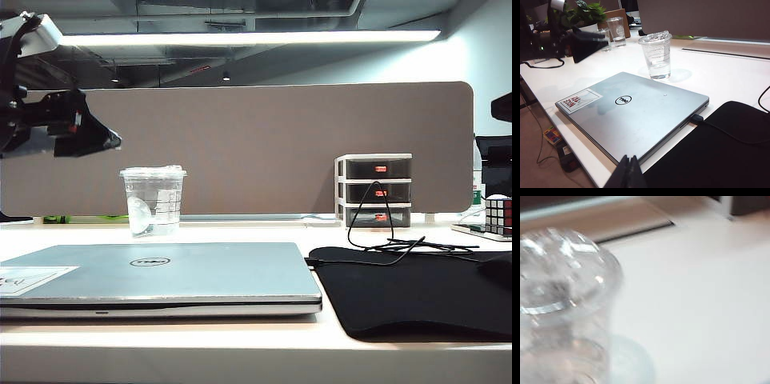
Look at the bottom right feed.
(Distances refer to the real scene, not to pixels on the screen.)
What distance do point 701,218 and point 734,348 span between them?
11.24 inches

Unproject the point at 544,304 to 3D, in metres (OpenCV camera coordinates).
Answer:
(-0.053, 0.008, 0.203)

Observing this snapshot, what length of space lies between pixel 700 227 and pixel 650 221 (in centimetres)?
7.5

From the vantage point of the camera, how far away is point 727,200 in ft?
1.878

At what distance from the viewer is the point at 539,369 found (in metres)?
0.219

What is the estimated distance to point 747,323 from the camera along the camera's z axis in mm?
384

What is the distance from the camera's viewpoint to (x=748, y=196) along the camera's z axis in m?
0.563

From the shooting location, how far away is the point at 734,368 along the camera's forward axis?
1.100ft

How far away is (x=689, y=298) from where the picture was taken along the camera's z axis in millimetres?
419

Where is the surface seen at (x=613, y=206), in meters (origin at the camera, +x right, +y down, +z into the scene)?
(-0.052, -0.138, 0.639)

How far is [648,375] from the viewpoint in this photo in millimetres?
327

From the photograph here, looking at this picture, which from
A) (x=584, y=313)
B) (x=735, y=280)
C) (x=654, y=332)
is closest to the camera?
(x=584, y=313)

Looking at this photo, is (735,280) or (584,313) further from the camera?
(735,280)

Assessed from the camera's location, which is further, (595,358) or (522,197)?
(522,197)

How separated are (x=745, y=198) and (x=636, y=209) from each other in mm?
168

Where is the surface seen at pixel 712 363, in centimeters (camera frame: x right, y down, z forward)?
(5.7, 6.2, 34.0)

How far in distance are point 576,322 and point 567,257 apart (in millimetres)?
50

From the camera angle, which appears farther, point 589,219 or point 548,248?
point 589,219

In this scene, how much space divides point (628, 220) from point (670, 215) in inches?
2.62

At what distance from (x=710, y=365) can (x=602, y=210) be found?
1.208ft

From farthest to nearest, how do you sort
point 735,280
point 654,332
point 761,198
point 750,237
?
point 761,198 > point 750,237 > point 735,280 > point 654,332

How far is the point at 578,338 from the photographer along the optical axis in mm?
213

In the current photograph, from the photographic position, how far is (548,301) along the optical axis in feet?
0.673
